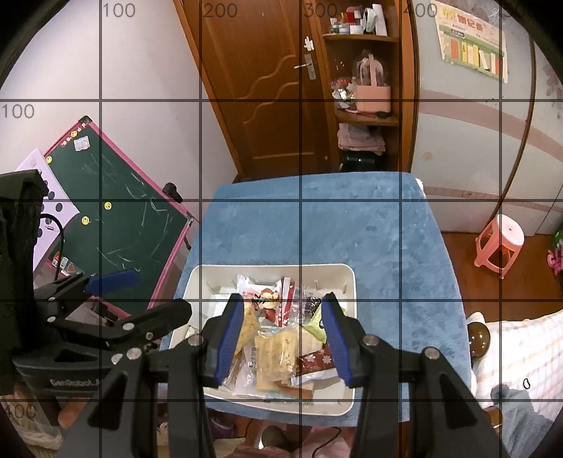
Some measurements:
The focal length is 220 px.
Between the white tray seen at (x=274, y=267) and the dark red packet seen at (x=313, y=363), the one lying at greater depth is the white tray.
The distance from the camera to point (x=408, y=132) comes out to 73.7 centimetres.
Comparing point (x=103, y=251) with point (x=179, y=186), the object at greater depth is point (x=179, y=186).
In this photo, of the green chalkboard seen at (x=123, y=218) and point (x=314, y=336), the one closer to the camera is point (x=314, y=336).
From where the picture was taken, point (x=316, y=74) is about 110.6 centimetres away.
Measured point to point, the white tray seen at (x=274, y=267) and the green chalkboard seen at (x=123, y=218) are 62.5 centimetres apart.
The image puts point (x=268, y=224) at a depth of 57.1 centimetres.
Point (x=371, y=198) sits 55.1 centimetres from the camera.
